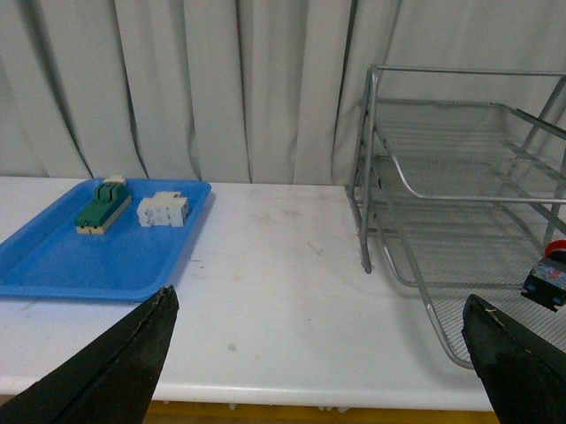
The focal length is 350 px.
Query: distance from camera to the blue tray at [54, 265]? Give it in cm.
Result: Estimated at 51.9 centimeters.
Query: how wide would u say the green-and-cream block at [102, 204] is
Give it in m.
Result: Approximately 0.052 meters.
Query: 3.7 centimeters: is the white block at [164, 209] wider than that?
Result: yes
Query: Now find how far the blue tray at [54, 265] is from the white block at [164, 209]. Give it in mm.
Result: About 177 millimeters.
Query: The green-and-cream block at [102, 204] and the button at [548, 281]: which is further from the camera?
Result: The green-and-cream block is more distant.
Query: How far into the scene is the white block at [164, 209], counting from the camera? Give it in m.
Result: The depth is 0.574 meters.
